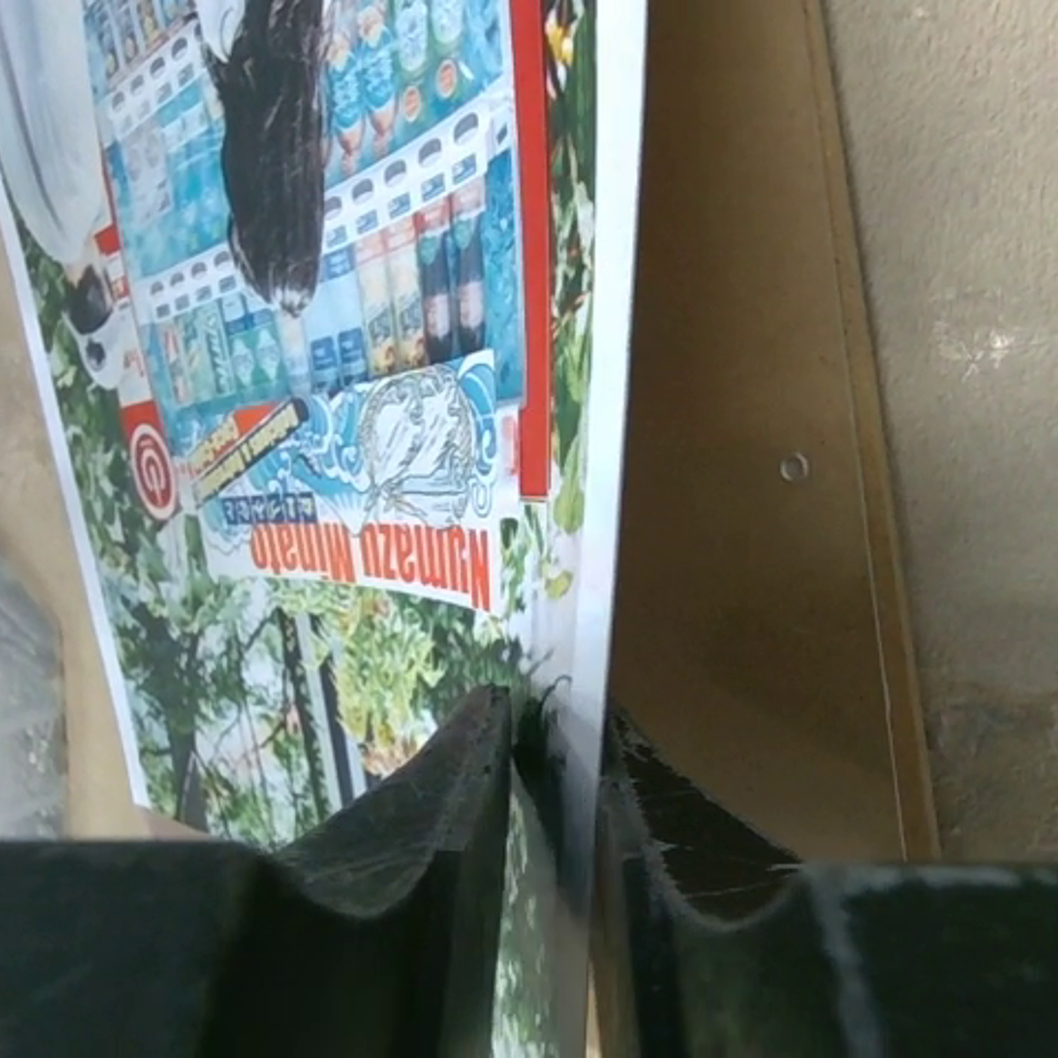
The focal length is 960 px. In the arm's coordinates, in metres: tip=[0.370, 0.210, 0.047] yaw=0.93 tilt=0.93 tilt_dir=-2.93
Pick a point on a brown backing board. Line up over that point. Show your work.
Brown backing board: pixel (763, 671)
Spot straight below the gripper: (642, 668)
Offset right in the image ~ 0.023 m
Offset up in the image ~ 0.006 m
Image right, in the arm's axes = (cos(yaw), sin(yaw)) = (cos(0.93), sin(0.93)) = (0.598, 0.802)
Image up, in the arm's axes = (-sin(yaw), cos(yaw)) = (-0.802, 0.598)
Move = offset right * image right + offset up * image up = 0.023 * (0.598, 0.802) + 0.006 * (-0.802, 0.598) = (0.009, 0.022) m
New position = tip + move = (0.370, 0.210) + (0.009, 0.022) = (0.379, 0.232) m
Length of the move = sqrt(0.009**2 + 0.022**2) = 0.024 m
Lined up before moving (within 0.02 m)? 0.024 >= 0.02, so no
